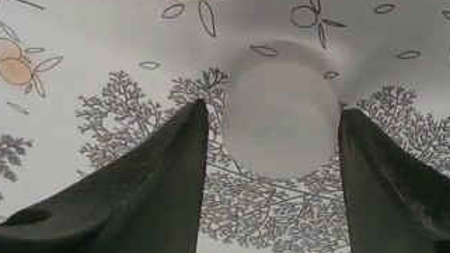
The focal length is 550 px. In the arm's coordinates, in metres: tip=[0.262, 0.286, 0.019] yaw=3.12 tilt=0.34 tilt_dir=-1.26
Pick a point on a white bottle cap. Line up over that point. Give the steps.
White bottle cap: pixel (279, 121)
Where the gripper would land: (272, 116)
Error right in the picture ≈ 0.003 m
Error up in the picture ≈ 0.004 m
Picture right, in the arm's axes = (cos(yaw), sin(yaw)) = (cos(3.12), sin(3.12)) = (-1.000, 0.022)
Picture up, in the arm's axes = (-sin(yaw), cos(yaw)) = (-0.022, -1.000)
Move = error right × picture right + error up × picture up = 0.003 × (-1.000, 0.022) + 0.004 × (-0.022, -1.000) = (-0.003, -0.004) m
New position = tip + move = (0.262, 0.286) + (-0.003, -0.004) = (0.259, 0.282) m
Distance to move = √((-0.003)² + (-0.004)²) = 0.005 m
Lined up before the move (within 0.02 m)? 0.005 < 0.02, so yes
